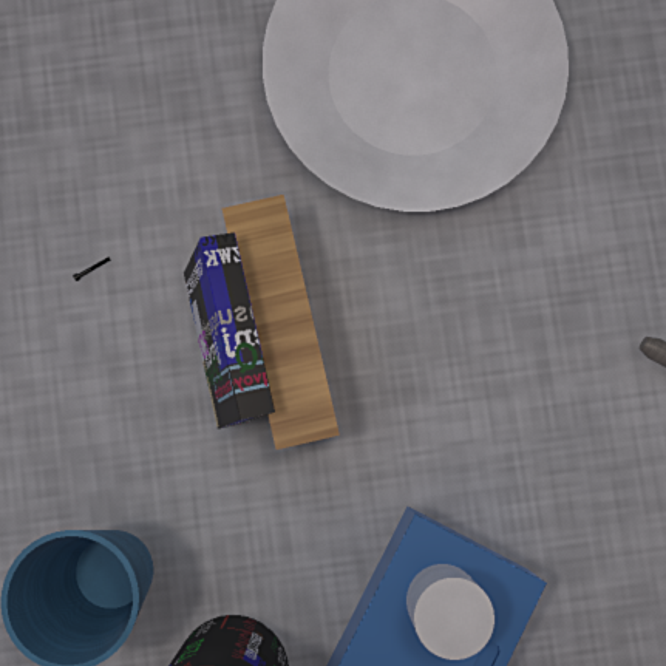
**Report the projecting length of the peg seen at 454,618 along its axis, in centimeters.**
3.9 cm.

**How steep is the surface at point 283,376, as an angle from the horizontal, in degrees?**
0 deg.

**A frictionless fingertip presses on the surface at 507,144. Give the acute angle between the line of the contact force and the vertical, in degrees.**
25 deg.

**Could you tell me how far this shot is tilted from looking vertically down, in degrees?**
7 deg.

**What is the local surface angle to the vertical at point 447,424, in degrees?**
90 deg.

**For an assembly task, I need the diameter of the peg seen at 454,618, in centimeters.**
3.9 cm.

